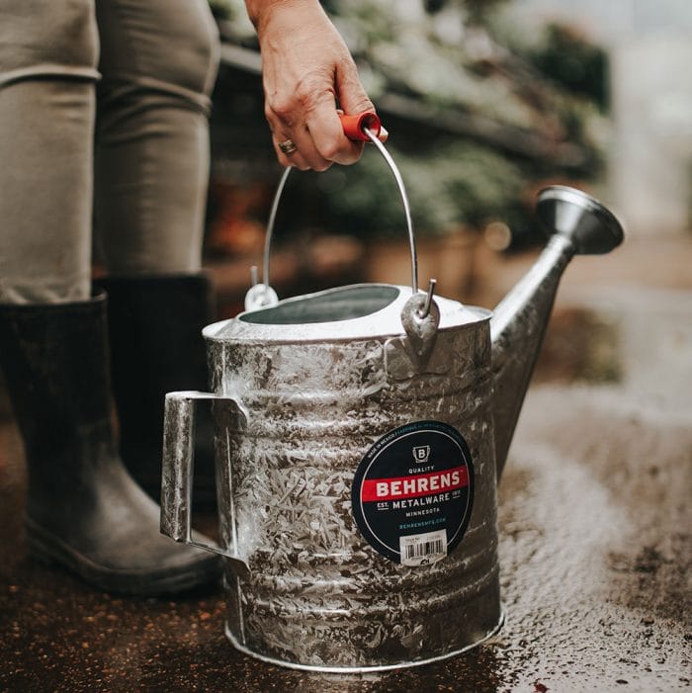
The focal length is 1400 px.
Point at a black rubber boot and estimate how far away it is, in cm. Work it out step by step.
Position in the image: (158, 370)
Edge pixels: (152, 277), (160, 494)
Span in pixels = √((160 - 152)² + (494 - 277)²) = 217 px
True span ≈ 23.2 cm
Distance from the camera = focal length · true span / span in pixels = 1400 · 23.2 / 217 = 149.7 cm
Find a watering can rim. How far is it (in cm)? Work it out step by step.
Position in the image: (343, 325)
Edge pixels: (203, 329), (491, 311)
Span in pixels = √((491 - 203)² + (329 - 311)²) = 289 px
True span ≈ 22.5 cm
Distance from the camera = focal length · true span / span in pixels = 1400 · 22.5 / 289 = 109.0 cm
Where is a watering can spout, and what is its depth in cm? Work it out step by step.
Position in the image: (538, 299)
Edge pixels: (498, 478), (583, 194)
Span in pixels = √((583 - 498)² + (478 - 194)²) = 296 px
True span ≈ 26.7 cm
Distance from the camera = focal length · true span / span in pixels = 1400 · 26.7 / 296 = 126.3 cm
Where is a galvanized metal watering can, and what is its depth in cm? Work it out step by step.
Position in the image: (367, 457)
Edge pixels: (256, 654), (549, 188)
Span in pixels = √((549 - 256)² + (654 - 188)²) = 550 px
True span ≈ 43.5 cm
Distance from the camera = focal length · true span / span in pixels = 1400 · 43.5 / 550 = 110.7 cm
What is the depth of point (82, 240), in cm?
132.3
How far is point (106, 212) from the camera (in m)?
1.511
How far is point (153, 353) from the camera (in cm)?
148.4
